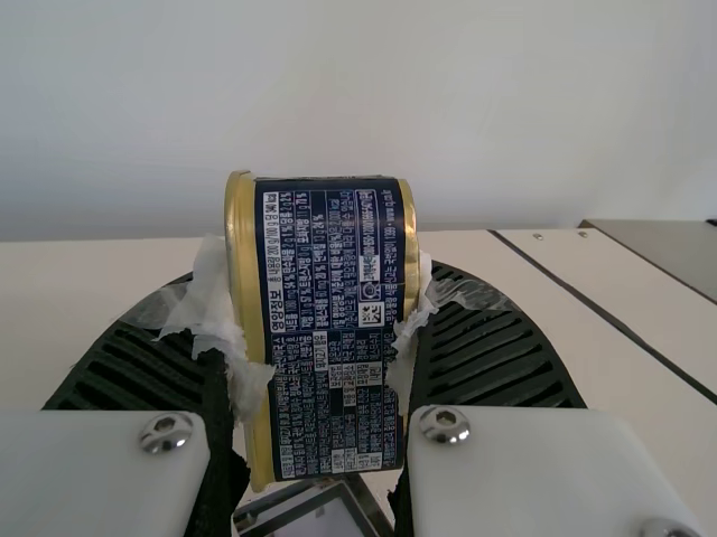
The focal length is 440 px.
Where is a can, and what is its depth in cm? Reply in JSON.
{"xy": [322, 248], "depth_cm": 10.3}
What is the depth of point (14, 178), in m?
0.275
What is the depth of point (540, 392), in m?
0.081
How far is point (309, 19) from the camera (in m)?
0.305
